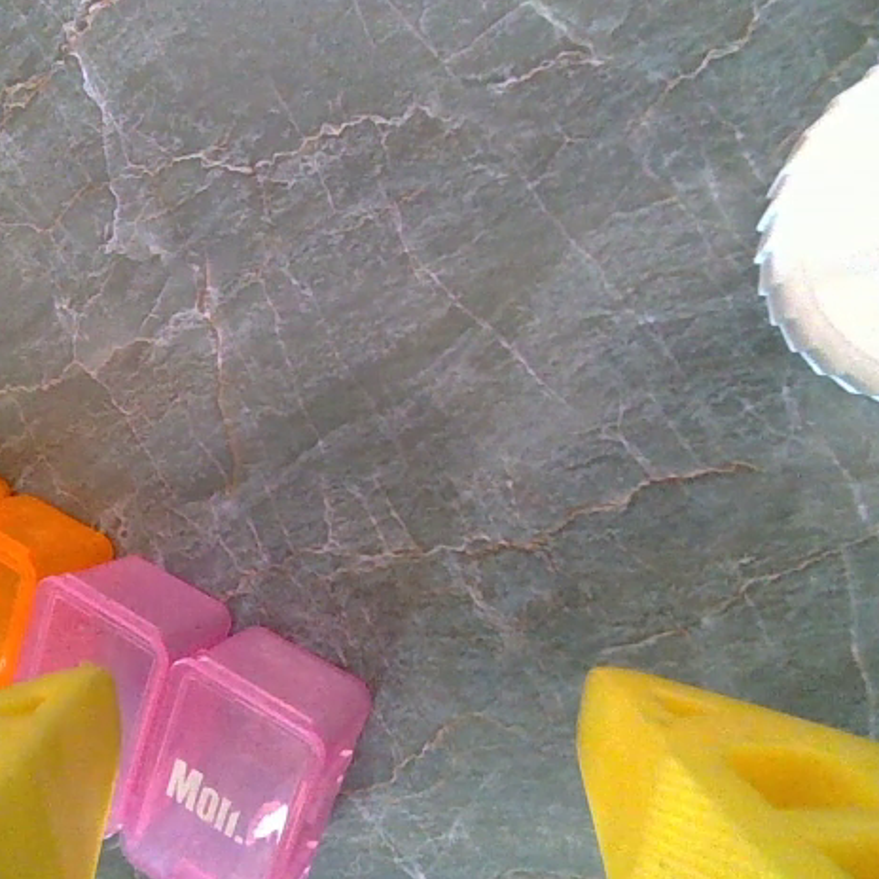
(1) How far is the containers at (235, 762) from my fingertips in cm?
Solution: I estimate 2.9 cm.
